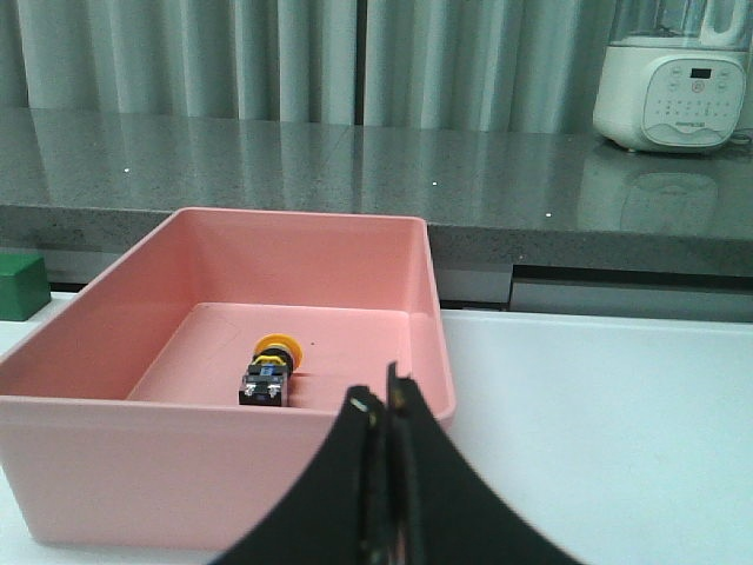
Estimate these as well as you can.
Q1. Which side of the frame, left or right, is free of the bin located at 235,472?
A1. right

Q2. To push the bin located at 235,472 off the nearer of the photo's left and right edges, which side of it do I poke, left or right?
A2. right

